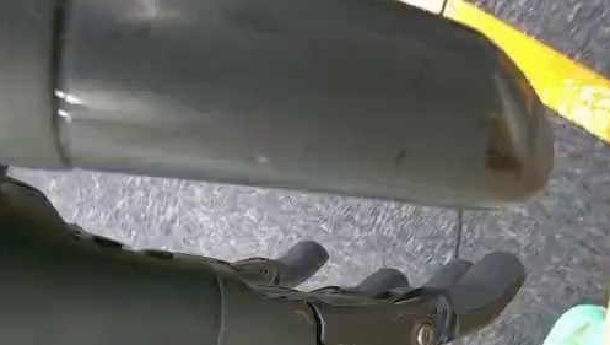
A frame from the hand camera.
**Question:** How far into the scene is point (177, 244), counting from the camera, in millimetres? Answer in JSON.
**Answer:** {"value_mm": 1079}

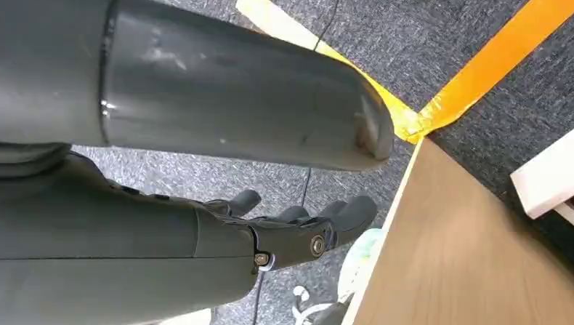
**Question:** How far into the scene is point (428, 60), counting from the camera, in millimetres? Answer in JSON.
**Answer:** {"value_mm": 574}

